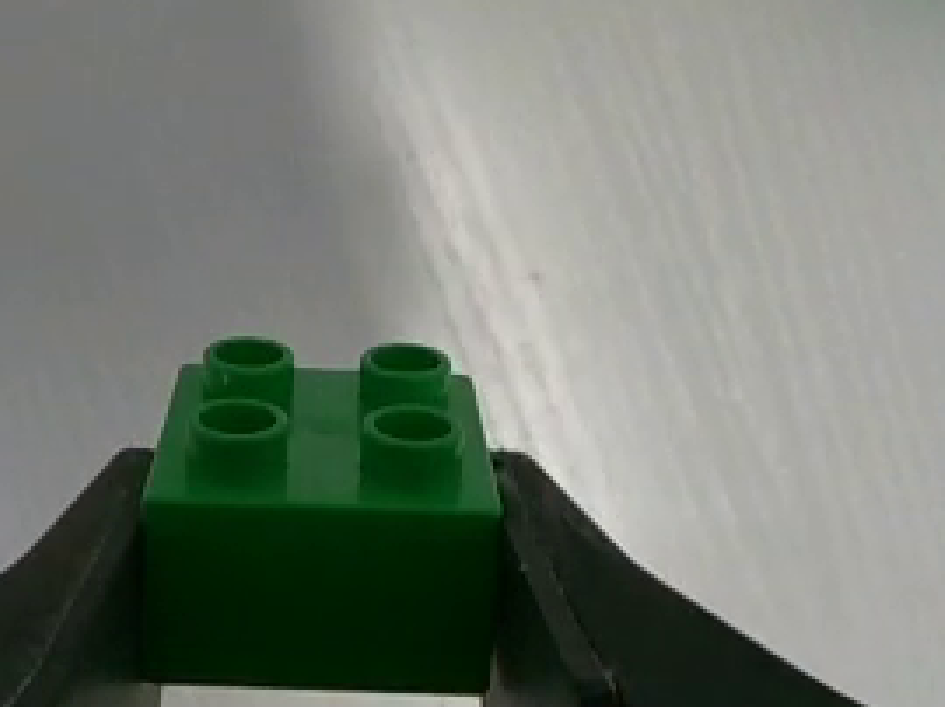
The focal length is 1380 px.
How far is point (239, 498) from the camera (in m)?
0.120
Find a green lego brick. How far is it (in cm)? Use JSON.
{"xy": [316, 505], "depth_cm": 11.9}
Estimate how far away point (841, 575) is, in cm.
25.0
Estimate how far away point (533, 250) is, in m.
0.238
